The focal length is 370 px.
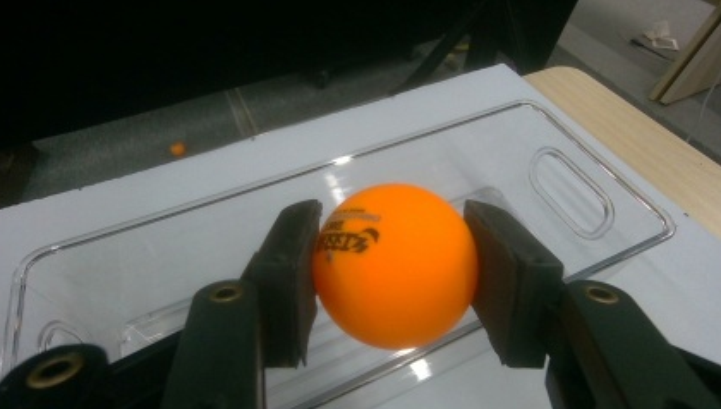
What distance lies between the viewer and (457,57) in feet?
5.072

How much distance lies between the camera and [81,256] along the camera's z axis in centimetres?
15.8

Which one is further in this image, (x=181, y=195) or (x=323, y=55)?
(x=323, y=55)

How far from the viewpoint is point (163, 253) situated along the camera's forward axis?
0.586ft

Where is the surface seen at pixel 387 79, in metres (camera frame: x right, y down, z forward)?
(0.104, -0.490, 1.468)

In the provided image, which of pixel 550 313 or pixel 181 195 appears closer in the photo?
pixel 550 313

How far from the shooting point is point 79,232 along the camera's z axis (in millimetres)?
242

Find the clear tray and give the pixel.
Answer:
(598, 191)

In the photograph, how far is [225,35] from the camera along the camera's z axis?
110.7cm

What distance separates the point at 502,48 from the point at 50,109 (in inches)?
56.87

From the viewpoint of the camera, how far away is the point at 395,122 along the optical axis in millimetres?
311

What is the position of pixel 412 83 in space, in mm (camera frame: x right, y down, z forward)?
(200, -464, 1430)

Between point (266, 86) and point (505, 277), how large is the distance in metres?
1.472

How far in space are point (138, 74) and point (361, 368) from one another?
1.218 meters

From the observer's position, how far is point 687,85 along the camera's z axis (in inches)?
54.47

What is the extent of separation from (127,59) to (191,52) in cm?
17.2

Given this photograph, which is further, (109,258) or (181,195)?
(181,195)

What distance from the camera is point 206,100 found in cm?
135.7
